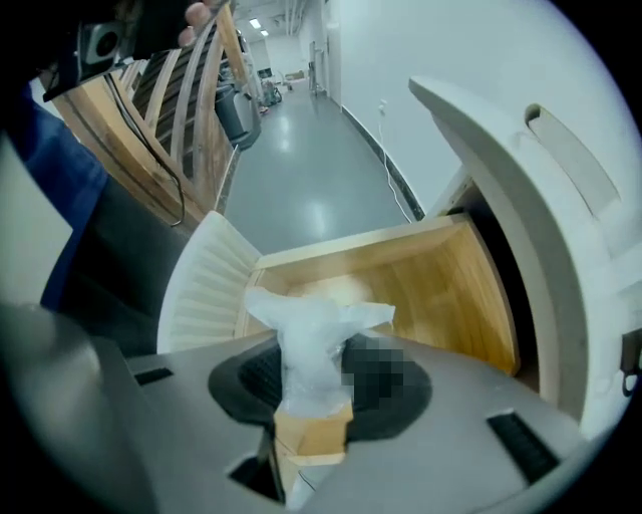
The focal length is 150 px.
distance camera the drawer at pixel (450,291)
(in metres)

0.203 m, roughly.

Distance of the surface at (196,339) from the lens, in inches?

Approximately 3.5 in.

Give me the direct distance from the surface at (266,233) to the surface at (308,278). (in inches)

My estimate is 33.1 in.

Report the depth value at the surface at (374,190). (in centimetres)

Estimated at 100.9 cm.

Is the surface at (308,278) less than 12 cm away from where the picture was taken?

No.

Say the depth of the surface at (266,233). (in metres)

The depth is 0.978 m.

